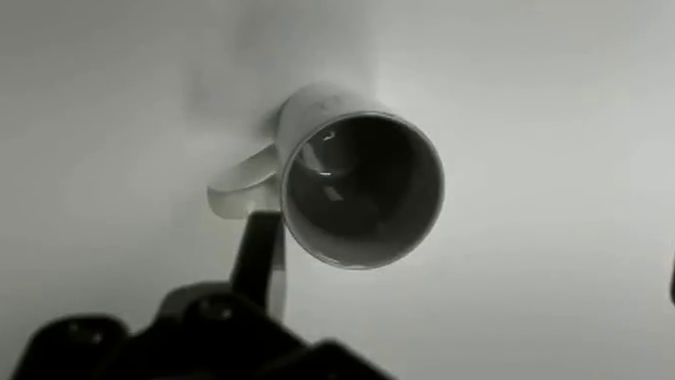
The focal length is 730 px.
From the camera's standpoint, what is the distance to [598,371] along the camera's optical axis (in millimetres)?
590

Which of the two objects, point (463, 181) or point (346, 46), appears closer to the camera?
point (346, 46)

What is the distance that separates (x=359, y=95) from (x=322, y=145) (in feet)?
0.14

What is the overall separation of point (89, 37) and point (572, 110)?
328mm

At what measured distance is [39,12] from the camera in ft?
1.43

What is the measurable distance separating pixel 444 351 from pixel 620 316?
0.14 meters

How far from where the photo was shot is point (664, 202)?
550mm

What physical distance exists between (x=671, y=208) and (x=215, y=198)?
35.4 centimetres

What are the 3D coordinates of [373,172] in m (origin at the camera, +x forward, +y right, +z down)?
(0.474, 0.023, -0.012)

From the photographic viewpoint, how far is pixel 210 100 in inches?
18.50

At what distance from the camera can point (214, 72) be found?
1.524 ft

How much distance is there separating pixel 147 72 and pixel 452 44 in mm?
200

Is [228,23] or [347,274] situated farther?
[347,274]

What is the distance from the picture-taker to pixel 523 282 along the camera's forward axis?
552mm

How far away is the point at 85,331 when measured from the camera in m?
0.11

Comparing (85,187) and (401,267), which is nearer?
(85,187)

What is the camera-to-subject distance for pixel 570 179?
1.742ft

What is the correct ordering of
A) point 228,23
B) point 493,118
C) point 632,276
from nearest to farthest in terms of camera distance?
point 228,23
point 493,118
point 632,276

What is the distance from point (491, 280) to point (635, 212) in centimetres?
12.1

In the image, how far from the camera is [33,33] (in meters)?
0.44

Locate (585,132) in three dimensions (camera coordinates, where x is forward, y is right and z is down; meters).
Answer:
(0.520, 0.178, -0.041)

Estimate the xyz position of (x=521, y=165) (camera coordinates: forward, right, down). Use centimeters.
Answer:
(52.1, 13.2, -1.8)

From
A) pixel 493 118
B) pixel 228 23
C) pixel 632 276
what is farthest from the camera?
pixel 632 276
